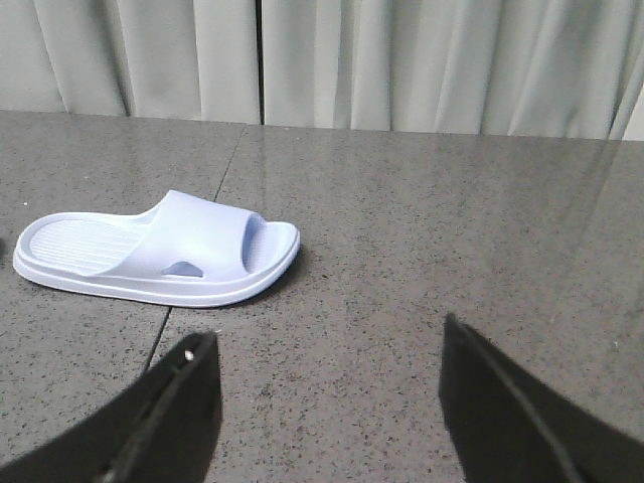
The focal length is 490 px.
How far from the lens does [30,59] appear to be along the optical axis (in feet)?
2.289

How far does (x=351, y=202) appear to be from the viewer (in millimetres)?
556

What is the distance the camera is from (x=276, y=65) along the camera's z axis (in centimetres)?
69.3

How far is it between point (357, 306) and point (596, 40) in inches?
21.06

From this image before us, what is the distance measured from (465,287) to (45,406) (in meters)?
0.332

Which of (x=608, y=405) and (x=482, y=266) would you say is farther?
(x=482, y=266)

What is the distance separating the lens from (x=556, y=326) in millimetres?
400

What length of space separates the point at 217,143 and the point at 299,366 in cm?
40.7

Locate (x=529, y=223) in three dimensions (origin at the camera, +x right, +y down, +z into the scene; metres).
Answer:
(0.225, -0.007, 0.533)

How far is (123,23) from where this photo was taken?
2.191 feet

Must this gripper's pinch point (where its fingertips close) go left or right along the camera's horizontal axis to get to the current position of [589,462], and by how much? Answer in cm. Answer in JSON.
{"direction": "right", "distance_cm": 3.1}

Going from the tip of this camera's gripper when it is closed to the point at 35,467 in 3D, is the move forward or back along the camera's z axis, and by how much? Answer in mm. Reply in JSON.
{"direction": "back", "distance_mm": 51}

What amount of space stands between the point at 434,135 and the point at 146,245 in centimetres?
48.4

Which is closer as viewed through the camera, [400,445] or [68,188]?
[400,445]

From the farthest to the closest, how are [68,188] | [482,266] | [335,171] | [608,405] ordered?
[335,171] → [68,188] → [482,266] → [608,405]

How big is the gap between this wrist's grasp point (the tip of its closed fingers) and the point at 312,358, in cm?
25.4

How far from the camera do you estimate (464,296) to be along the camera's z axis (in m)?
0.427

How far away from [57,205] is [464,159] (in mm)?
495

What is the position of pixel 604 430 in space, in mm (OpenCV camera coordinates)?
(41, 29, 71)

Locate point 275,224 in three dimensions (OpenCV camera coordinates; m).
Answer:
(-0.041, -0.005, 0.461)

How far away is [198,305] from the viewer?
15.65 inches

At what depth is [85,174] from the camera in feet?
1.913

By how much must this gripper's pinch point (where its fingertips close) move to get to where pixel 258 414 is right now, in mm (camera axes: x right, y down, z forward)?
(-42, 87, 205)

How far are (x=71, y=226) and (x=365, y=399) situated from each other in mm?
297

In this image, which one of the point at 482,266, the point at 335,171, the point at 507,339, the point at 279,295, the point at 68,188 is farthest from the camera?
the point at 335,171

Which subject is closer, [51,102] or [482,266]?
[482,266]

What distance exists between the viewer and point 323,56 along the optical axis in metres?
0.692
